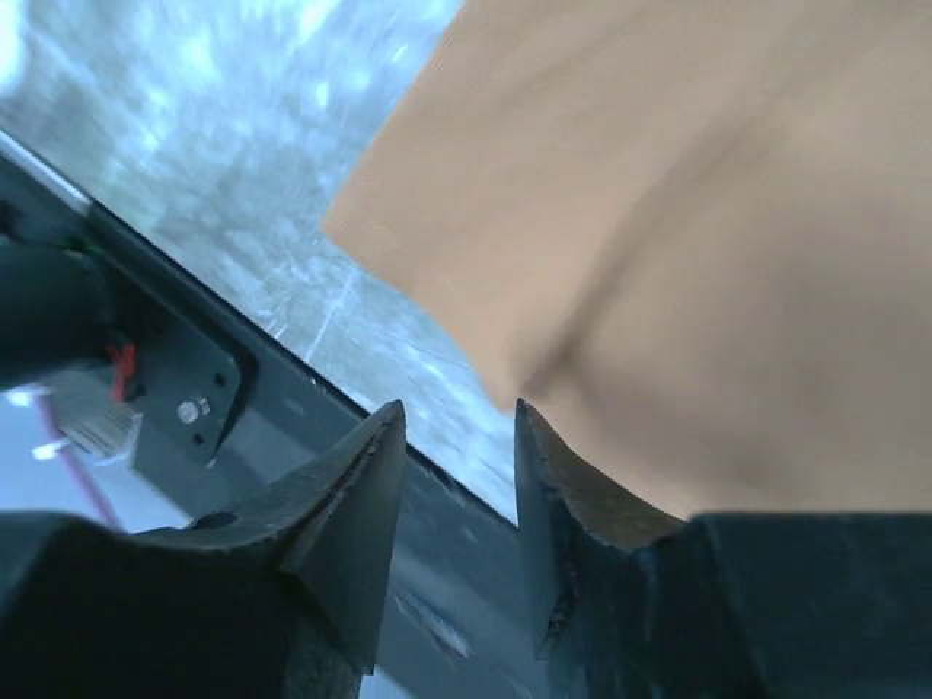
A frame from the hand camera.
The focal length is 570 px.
jaw tips to the tan fabric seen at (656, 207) forward along the gripper's axis (centimeters) ... 6.5
the tan fabric left/right of gripper ... right
